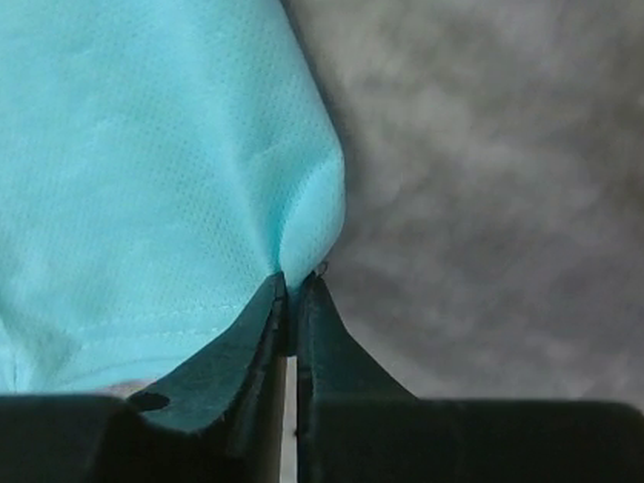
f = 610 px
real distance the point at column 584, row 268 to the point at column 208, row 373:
4 inches
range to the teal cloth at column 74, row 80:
5 inches
